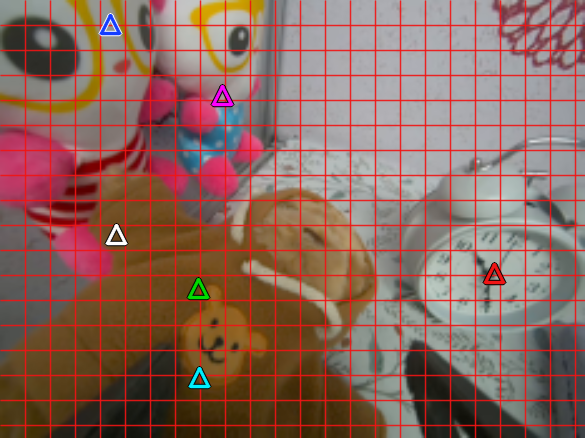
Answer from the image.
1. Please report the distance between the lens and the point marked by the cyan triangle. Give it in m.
0.092 m
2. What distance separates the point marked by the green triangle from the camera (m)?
0.113 m
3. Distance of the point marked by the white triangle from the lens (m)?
0.128 m
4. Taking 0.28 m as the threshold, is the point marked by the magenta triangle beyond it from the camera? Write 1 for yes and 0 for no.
0
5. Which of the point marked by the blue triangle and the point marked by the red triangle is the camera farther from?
The point marked by the red triangle
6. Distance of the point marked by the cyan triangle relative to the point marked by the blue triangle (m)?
0.144 m
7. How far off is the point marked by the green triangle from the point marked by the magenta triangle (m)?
0.158 m
